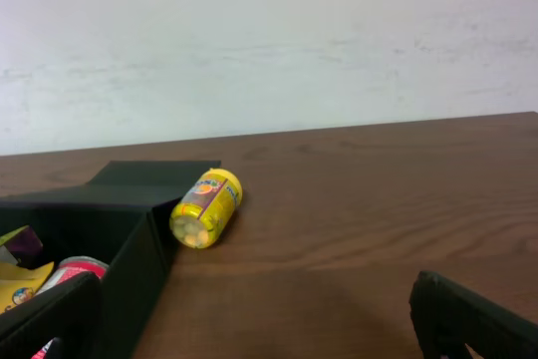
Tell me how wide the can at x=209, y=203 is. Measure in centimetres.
5.4 cm
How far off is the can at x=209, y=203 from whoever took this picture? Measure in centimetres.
34.4 cm
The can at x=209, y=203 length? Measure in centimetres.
9.9 cm
